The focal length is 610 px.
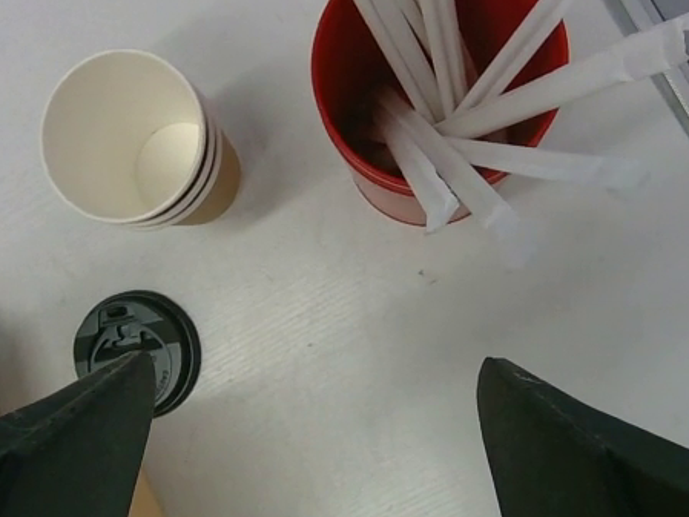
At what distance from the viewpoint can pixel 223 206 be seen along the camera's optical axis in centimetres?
38.3

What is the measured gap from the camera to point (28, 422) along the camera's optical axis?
0.094 metres

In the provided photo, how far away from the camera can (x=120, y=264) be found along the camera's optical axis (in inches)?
16.52

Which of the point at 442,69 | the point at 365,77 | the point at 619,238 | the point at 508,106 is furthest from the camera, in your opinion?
the point at 619,238

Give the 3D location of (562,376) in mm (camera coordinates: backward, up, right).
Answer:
(-385, -76, 139)

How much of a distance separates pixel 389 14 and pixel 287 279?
19.3cm

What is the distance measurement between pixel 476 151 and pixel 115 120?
8.30 inches

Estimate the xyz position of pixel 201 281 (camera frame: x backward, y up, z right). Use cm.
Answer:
(-41.3, -1.6, -9.8)

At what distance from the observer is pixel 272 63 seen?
0.416 m

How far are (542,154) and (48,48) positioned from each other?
37.4 cm

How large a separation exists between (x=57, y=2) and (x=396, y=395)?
14.47 inches

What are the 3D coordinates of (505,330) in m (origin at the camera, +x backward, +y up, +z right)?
(-0.390, -0.047, 0.104)

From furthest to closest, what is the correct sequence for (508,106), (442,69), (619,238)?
(619,238) → (442,69) → (508,106)

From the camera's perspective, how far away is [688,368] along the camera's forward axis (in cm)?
37.7

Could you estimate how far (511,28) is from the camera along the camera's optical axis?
293 mm

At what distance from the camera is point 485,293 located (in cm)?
39.3

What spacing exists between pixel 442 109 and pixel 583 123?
125 millimetres

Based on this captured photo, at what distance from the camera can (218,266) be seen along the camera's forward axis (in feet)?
1.353

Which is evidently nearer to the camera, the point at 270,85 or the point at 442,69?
the point at 442,69

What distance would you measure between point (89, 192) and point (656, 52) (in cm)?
27.3

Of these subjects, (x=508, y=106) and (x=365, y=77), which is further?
(x=365, y=77)

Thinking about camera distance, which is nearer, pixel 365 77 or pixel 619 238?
pixel 365 77

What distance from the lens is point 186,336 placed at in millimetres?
404
